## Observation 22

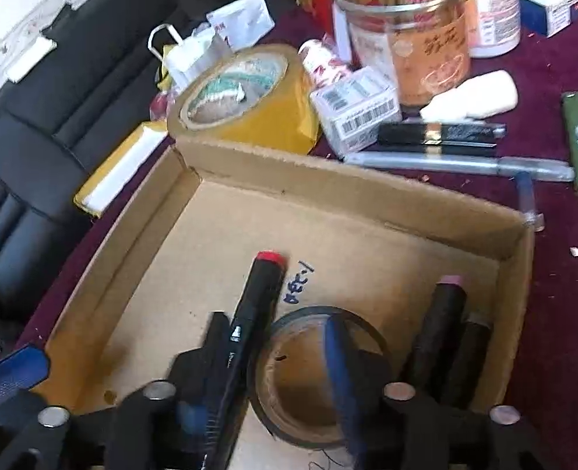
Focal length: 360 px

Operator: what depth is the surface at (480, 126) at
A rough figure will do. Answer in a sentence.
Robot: That's 180 mm.
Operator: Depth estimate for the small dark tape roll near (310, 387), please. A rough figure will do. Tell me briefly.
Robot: 149 mm.
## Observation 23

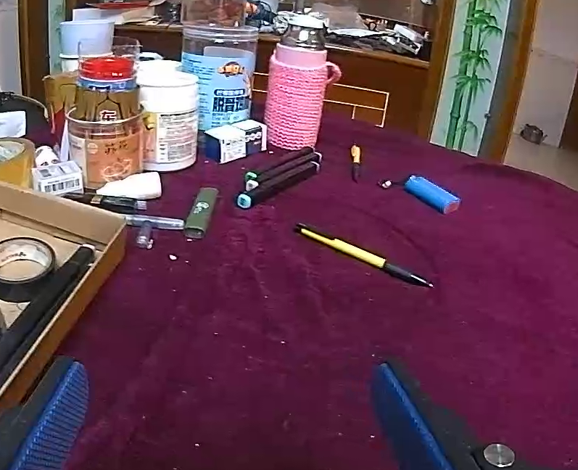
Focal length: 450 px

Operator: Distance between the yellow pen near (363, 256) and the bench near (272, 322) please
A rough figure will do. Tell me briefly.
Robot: Looks like 121 mm.
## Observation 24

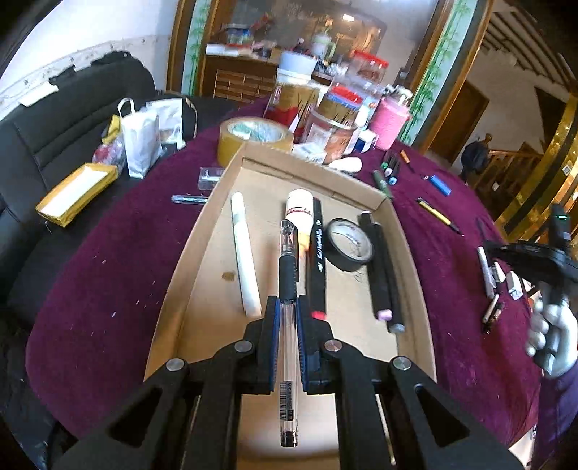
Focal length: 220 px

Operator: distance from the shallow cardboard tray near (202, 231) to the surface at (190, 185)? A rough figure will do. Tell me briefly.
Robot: roughly 112 mm
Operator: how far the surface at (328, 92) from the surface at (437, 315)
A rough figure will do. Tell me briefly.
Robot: Estimated: 349 mm.
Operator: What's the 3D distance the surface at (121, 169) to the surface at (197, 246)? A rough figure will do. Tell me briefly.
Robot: Approximately 792 mm.
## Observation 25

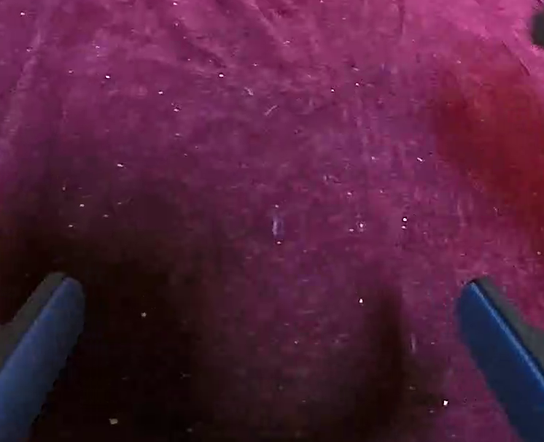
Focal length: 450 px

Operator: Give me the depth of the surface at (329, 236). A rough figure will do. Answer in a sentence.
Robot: It's 151 mm away.
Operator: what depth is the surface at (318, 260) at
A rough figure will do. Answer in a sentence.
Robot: The surface at (318, 260) sits about 146 mm away.
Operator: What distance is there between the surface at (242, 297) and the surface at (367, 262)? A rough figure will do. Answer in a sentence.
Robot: The distance is about 46 mm.
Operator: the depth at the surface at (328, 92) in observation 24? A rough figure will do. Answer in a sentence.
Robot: I'd estimate 282 mm.
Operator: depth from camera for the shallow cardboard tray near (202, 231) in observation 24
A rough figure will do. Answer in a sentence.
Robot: It's about 166 mm away.
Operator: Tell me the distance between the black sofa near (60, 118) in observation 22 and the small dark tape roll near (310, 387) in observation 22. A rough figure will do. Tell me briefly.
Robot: Best guess: 1035 mm.
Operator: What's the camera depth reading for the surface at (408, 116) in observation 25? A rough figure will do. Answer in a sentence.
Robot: It's about 194 mm away.
